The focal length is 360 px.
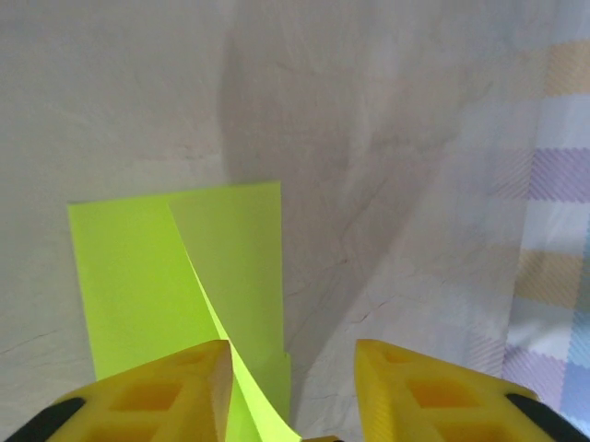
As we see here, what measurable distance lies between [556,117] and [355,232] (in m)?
0.582

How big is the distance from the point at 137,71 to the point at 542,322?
73.0 cm

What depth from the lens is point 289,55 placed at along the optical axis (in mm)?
180

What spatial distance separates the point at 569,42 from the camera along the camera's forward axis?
1.971 feet

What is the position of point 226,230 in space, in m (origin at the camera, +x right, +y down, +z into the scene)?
(-0.029, 0.004, 0.166)

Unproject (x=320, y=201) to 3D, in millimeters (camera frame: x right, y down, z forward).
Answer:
(18, -12, 211)

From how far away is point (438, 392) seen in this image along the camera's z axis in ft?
0.239

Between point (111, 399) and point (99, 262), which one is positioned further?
point (99, 262)

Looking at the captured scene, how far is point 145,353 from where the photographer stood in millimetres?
145

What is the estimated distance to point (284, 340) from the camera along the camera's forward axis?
204mm

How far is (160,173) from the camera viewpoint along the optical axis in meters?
0.141

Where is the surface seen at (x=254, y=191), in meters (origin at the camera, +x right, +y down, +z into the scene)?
(-0.017, -0.015, 0.175)

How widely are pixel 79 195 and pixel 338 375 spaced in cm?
20.1

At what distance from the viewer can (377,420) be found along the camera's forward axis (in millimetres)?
74

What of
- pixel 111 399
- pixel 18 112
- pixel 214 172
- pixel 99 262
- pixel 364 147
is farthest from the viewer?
pixel 364 147

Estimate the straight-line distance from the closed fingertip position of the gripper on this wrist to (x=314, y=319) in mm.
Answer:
132

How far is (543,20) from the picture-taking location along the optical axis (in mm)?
513

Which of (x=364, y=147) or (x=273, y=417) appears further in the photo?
(x=364, y=147)

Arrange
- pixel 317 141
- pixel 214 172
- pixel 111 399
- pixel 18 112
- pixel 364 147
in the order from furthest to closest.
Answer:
pixel 364 147, pixel 317 141, pixel 214 172, pixel 18 112, pixel 111 399

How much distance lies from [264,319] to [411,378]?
127 mm

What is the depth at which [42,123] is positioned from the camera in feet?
0.366

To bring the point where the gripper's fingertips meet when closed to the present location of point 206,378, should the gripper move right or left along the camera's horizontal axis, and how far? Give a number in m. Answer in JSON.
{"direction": "left", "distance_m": 0.017}

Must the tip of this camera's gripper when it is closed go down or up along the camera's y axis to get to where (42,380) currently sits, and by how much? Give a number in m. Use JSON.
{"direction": "down", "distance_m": 0.018}

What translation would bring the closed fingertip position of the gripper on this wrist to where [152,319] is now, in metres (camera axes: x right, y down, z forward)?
(-0.056, 0.004, 0.053)

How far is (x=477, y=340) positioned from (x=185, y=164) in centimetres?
47.6

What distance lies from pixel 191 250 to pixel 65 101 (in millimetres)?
71
